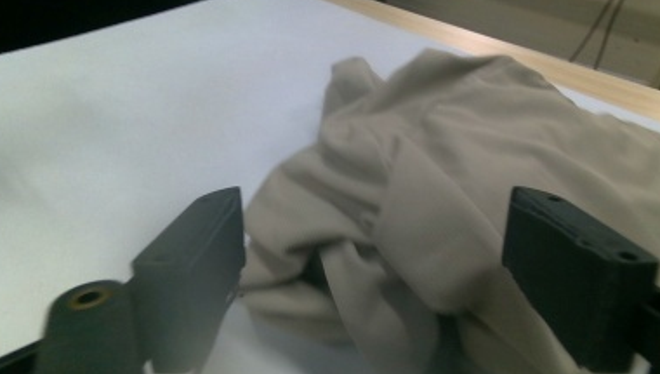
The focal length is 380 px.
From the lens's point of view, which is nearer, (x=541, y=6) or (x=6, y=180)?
(x=6, y=180)

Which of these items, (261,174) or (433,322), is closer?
(433,322)

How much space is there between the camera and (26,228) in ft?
0.693

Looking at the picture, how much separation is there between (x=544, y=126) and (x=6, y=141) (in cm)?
33.7

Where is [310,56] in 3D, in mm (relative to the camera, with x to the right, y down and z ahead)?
(-18, -121, 351)

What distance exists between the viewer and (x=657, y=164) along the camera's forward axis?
0.150 metres

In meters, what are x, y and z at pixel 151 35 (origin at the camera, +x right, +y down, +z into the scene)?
(-0.186, -0.158, 0.398)

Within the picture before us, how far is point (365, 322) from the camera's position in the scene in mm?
100

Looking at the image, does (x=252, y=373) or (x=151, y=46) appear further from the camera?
(x=151, y=46)

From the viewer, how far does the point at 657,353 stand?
6.0 centimetres

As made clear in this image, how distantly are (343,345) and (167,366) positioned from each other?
0.339 ft

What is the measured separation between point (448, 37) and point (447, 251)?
39.9 centimetres

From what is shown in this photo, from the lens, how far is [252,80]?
321mm

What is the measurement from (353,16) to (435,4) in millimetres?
1200

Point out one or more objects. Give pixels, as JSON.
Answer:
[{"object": "cloth", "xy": [461, 193]}]

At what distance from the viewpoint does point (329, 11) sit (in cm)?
43.8

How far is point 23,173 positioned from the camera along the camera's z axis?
24.4cm

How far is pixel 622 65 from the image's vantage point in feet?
3.766
